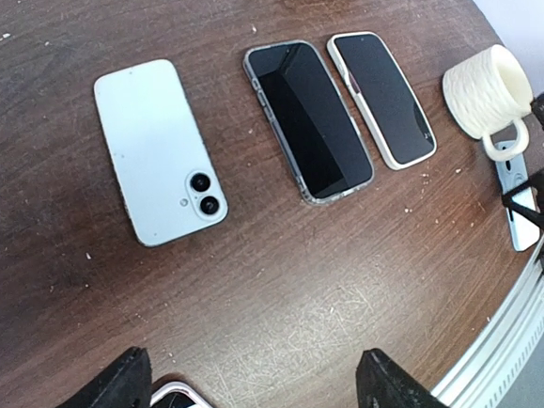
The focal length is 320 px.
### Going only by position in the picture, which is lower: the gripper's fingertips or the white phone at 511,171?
the gripper's fingertips

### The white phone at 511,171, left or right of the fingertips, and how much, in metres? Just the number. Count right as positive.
0.349

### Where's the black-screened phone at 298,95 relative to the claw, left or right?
right

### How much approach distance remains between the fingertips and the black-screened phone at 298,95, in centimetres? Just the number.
21.5

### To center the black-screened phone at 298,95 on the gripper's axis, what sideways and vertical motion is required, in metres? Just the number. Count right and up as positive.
(0.037, 0.065)

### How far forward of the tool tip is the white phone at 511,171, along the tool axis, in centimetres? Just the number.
25.8

